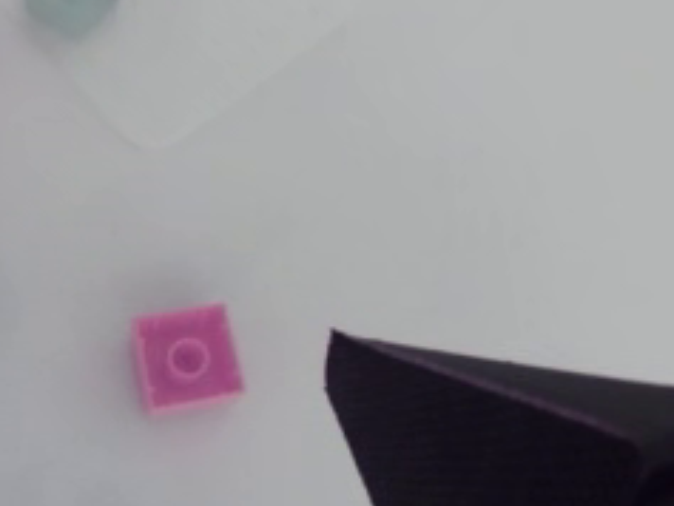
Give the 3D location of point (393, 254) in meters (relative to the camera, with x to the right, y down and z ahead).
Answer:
(0.024, 0.001, 0.267)

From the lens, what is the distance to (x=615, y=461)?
0.052 meters

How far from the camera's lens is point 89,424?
0.666 ft

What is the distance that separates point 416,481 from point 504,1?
0.343 metres

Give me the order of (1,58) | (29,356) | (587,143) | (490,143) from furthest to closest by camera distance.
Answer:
(587,143) > (490,143) > (1,58) > (29,356)

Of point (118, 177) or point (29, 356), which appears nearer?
point (29, 356)

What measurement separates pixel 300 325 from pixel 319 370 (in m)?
0.019

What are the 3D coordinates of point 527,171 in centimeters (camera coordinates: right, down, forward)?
(9.6, -3.7, 31.0)

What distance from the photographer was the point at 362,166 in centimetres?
28.0

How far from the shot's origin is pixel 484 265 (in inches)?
11.00

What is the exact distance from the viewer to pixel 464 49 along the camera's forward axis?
1.091ft

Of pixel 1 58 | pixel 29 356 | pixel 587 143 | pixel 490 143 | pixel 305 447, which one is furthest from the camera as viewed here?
pixel 587 143

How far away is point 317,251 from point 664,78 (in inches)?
11.52

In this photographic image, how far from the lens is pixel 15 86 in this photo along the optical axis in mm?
242

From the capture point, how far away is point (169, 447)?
0.210 metres

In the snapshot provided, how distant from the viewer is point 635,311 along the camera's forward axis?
299mm

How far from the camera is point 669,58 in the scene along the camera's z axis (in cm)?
40.4

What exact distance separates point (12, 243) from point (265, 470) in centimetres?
12.5

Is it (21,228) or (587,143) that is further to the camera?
(587,143)

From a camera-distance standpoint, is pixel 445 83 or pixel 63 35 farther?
pixel 445 83

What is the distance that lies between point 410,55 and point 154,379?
8.13 inches

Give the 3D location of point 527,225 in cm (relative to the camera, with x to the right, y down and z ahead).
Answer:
(9.1, -1.1, 29.6)

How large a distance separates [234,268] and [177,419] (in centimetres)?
6.1
